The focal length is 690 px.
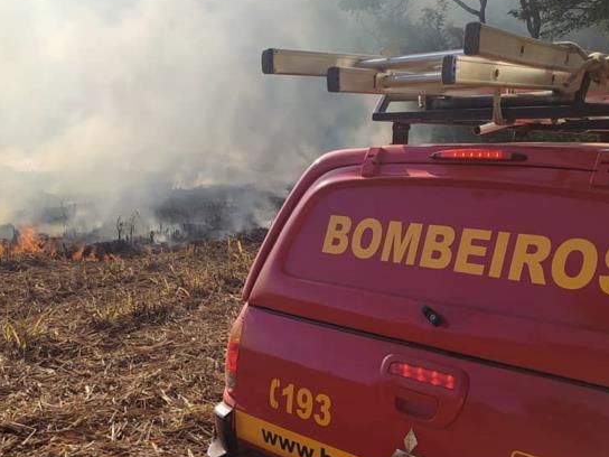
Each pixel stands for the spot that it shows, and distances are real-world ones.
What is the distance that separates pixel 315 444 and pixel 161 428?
178 cm

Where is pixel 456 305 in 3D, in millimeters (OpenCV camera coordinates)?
(466, 238, 2161)

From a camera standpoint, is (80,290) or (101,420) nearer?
(101,420)

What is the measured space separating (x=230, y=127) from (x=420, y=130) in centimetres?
803

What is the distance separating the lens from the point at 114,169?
17778 mm

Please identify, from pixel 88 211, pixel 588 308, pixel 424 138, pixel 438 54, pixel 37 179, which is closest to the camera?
pixel 588 308

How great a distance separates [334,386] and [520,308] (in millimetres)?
671

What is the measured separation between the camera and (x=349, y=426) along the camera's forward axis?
2297 mm

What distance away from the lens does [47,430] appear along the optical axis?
12.3ft

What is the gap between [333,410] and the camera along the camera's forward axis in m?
2.34

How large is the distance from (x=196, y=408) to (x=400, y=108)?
1919 cm

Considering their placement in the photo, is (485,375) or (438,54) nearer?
(485,375)

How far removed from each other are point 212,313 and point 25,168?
13.6 meters

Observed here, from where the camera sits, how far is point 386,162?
2543 mm

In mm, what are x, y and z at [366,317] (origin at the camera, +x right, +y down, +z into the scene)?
(207, 299, 2325)

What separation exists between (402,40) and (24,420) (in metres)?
24.4

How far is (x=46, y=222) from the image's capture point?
11.8m

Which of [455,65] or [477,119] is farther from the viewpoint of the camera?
[477,119]

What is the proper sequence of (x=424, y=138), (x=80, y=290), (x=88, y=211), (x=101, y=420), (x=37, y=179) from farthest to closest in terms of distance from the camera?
(x=424, y=138)
(x=37, y=179)
(x=88, y=211)
(x=80, y=290)
(x=101, y=420)

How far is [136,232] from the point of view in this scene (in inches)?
461

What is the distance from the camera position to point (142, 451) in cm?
363

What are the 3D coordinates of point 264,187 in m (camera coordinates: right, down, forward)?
(-1.05, -1.06, 18.19)

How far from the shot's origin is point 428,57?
2.56 metres
